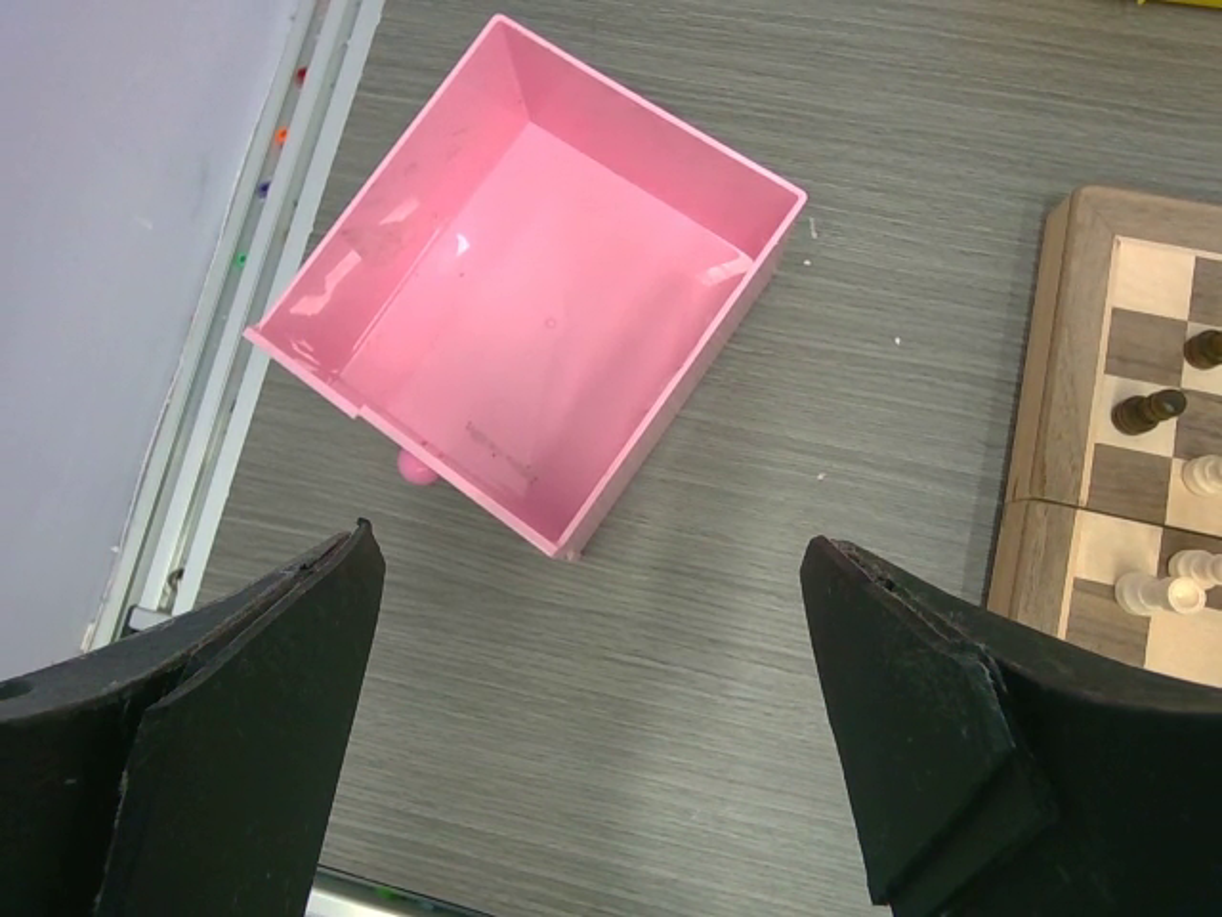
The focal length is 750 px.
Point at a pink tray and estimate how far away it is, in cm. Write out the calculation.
Position in the image: (537, 276)
Edge pixels: (399, 463), (648, 103)
Apparent span = sqrt((648 - 399)^2 + (463 - 103)^2) = 438 px
Real span ≈ 18.8 cm
Depth = focal length * real span / apparent span = 750 * 18.8 / 438 = 32.2 cm
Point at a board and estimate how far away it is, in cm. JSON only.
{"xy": [1100, 507], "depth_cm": 29.9}
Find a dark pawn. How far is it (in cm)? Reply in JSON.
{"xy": [1138, 411], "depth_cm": 29.5}
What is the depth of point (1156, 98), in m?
0.353
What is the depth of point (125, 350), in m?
0.378
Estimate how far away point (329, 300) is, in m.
0.314
